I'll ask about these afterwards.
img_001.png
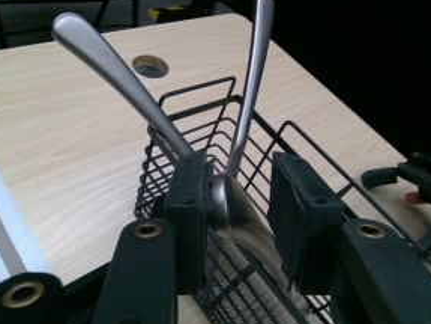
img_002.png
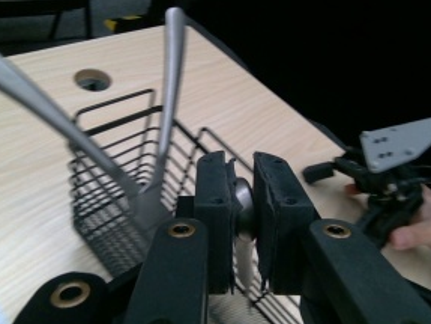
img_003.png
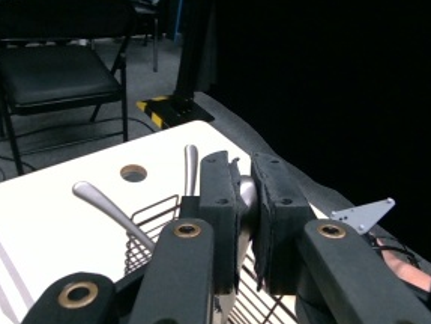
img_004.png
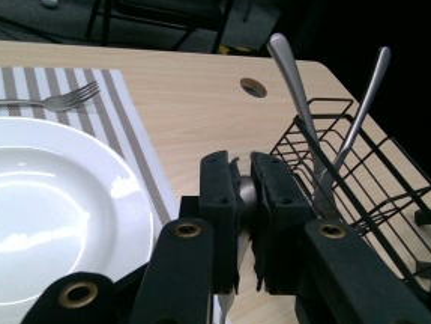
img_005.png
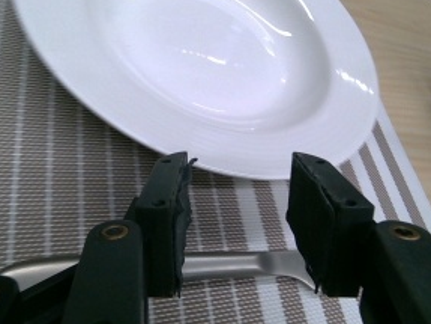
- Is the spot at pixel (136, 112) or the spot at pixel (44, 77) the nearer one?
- Comparing the spot at pixel (136, 112) and the spot at pixel (44, 77), the smaller distance from the camera belongs to the spot at pixel (136, 112).
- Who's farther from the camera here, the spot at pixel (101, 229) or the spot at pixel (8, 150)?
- Between the spot at pixel (101, 229) and the spot at pixel (8, 150), the more distant from the lens is the spot at pixel (8, 150).
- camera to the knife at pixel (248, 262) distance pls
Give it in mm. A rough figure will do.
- The distance from the camera to the knife at pixel (248, 262) is 154 millimeters.
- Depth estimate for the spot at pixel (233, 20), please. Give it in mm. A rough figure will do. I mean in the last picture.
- The depth of the spot at pixel (233, 20) is 231 millimeters.
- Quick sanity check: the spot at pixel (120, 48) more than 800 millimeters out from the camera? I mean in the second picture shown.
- Nope
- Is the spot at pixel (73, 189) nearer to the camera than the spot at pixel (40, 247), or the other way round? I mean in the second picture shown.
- Between the spot at pixel (40, 247) and the spot at pixel (73, 189), the one closer to the camera is the spot at pixel (73, 189).
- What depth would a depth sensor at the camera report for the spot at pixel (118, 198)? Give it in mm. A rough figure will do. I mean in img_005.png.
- The estimated depth of the spot at pixel (118, 198) from the camera is 147 millimeters.
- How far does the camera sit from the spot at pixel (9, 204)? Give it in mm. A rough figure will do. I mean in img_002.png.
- From where the picture was taken, the spot at pixel (9, 204) is about 303 millimeters away.
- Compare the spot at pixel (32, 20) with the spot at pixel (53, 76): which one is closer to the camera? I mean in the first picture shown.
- Of the spot at pixel (32, 20) and the spot at pixel (53, 76), the camera is closer to the spot at pixel (53, 76).
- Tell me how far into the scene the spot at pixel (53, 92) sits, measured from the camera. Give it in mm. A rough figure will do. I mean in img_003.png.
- Relative to the camera, the spot at pixel (53, 92) sits at a depth of 1118 millimeters.
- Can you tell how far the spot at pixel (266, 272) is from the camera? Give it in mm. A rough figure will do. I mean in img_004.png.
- Looking through the camera, the spot at pixel (266, 272) is about 84 millimeters away.
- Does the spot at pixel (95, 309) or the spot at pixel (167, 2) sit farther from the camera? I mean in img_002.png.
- Depth comparison of the spot at pixel (95, 309) and the spot at pixel (167, 2): the farther is the spot at pixel (167, 2).
